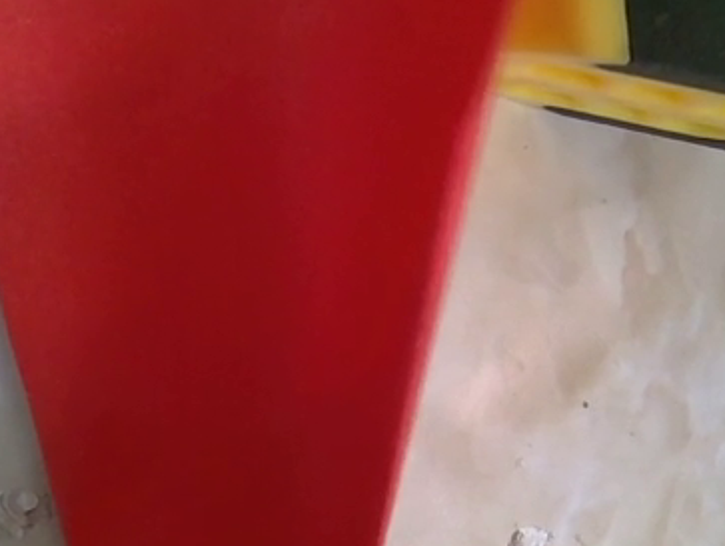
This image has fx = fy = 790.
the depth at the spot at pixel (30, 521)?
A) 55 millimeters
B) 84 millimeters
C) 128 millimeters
B
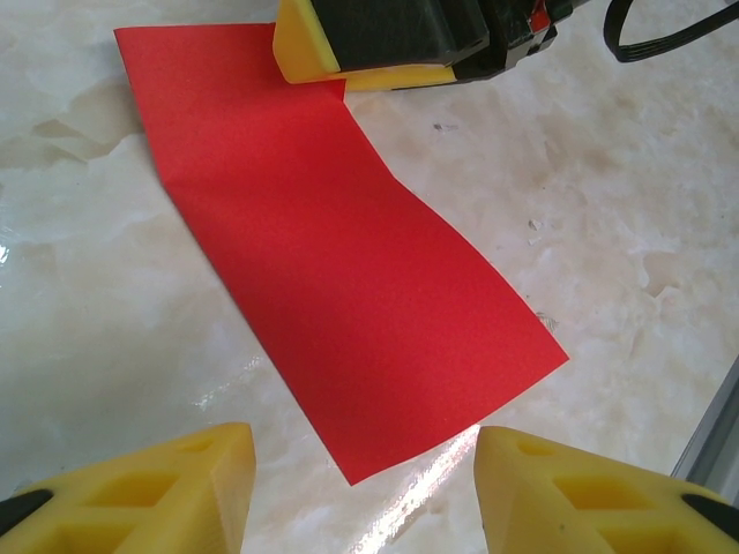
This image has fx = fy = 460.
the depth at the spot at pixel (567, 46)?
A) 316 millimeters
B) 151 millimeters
A
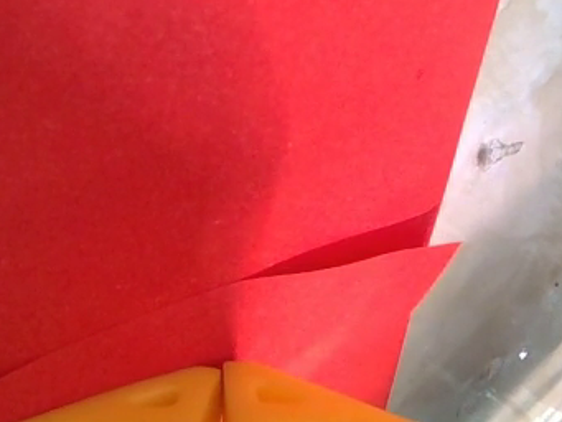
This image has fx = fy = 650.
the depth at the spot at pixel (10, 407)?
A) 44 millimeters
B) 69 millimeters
B
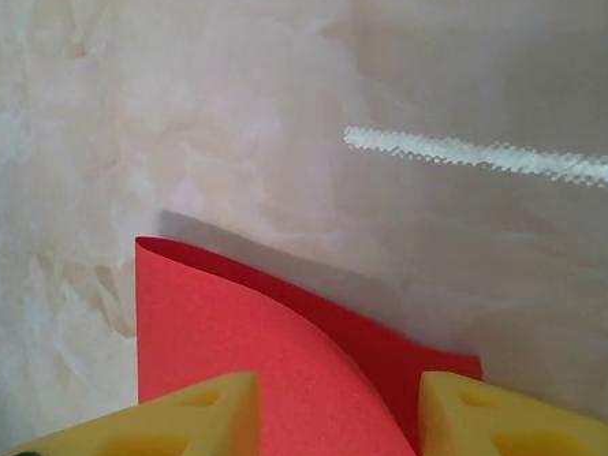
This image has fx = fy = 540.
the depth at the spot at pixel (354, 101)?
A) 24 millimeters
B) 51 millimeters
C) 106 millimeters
C
